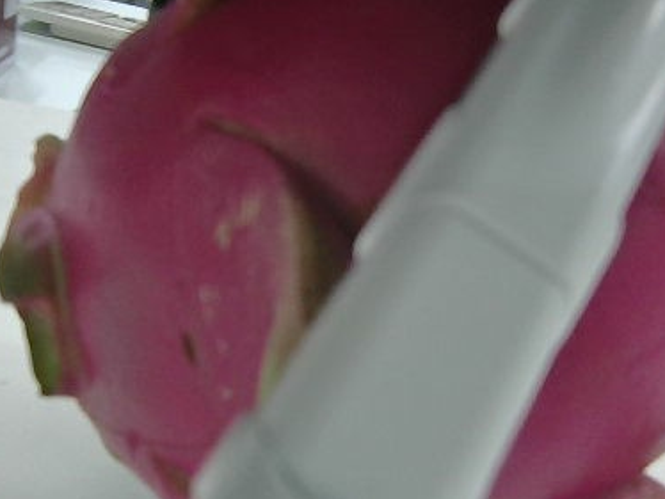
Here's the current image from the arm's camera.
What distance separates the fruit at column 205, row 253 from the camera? 0.101 m
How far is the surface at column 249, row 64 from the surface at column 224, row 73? 0.004 m
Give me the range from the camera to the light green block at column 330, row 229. I can't tell, because I don't see any light green block.
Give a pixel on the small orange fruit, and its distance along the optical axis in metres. There isn't a small orange fruit in this view.
